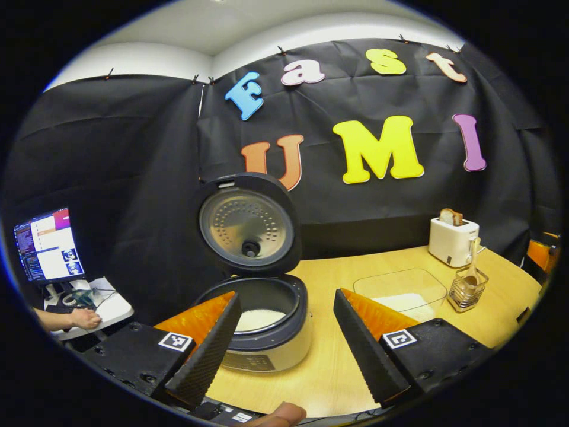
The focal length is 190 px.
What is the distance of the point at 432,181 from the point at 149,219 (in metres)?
1.226

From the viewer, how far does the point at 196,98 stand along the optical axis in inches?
32.86

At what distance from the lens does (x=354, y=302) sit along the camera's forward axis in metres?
0.113

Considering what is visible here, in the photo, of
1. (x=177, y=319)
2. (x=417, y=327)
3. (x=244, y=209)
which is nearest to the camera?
(x=417, y=327)

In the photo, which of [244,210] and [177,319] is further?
[244,210]

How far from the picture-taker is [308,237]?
0.794 meters

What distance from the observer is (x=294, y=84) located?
68.8 cm

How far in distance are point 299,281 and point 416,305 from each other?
0.302 metres

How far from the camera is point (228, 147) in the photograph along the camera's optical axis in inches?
33.98

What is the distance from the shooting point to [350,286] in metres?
0.512

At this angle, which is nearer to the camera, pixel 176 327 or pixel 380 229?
pixel 176 327

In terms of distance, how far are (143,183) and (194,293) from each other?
2.268 feet

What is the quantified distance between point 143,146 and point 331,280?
1047 mm

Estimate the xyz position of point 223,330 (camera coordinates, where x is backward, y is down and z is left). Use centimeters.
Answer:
(-9.0, 8.1, 3.8)

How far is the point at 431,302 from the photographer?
301mm

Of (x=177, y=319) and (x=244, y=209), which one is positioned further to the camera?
(x=244, y=209)

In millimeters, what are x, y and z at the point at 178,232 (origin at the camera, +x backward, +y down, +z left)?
(-821, 103, 523)

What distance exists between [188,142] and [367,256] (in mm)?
1075

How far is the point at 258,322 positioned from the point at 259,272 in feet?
0.397

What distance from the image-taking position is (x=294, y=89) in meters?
0.701

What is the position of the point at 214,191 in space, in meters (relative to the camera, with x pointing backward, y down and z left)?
(-0.300, -0.043, 0.119)

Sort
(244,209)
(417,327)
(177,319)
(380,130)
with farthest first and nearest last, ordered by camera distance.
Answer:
(380,130)
(244,209)
(177,319)
(417,327)

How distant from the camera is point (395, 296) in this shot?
37.6 cm
